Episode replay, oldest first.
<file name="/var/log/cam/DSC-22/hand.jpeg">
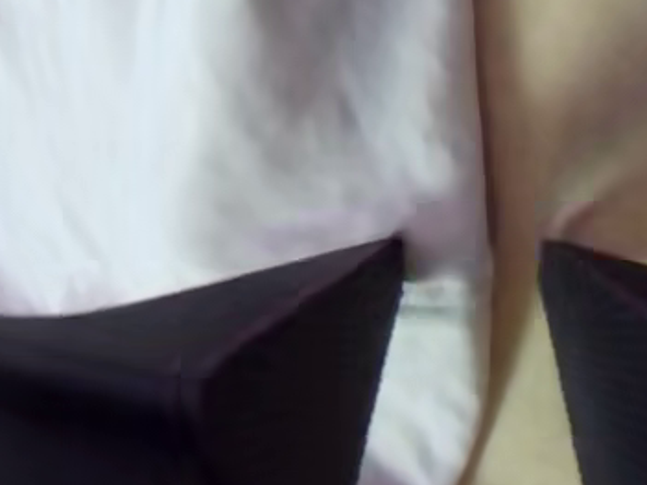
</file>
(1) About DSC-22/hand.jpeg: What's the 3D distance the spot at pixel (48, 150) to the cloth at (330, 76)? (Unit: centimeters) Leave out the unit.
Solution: 15.0
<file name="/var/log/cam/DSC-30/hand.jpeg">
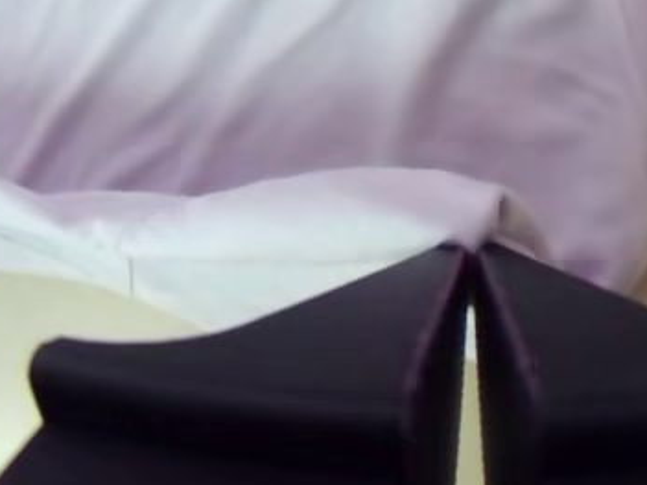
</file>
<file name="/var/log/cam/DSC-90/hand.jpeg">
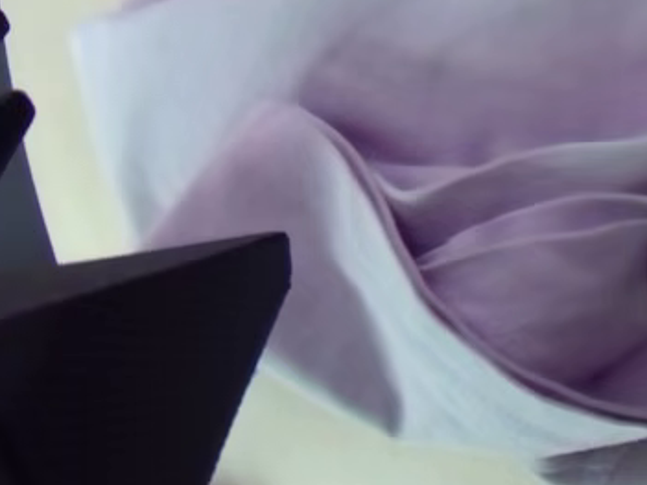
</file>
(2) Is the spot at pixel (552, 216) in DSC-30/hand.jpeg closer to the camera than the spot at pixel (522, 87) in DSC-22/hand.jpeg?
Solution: no
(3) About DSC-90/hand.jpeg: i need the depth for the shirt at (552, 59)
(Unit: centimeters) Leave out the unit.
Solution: 11.0
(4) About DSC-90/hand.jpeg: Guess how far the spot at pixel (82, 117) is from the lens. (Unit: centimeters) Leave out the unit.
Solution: 45.3
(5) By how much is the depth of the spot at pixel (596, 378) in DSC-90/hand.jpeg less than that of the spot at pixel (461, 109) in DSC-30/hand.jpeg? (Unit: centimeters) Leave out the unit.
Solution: 9.6
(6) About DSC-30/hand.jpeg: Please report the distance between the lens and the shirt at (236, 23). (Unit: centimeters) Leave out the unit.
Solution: 25.2
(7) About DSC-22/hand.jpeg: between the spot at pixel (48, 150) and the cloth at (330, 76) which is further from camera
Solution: spot at pixel (48, 150)
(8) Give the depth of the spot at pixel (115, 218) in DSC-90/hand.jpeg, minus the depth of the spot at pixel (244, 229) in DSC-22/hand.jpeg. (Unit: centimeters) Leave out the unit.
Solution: 32.2
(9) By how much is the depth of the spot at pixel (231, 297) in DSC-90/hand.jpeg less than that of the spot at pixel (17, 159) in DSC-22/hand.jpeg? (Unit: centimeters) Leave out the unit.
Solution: 14.6
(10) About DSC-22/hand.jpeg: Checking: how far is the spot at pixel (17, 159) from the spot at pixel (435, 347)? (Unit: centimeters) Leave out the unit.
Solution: 19.6
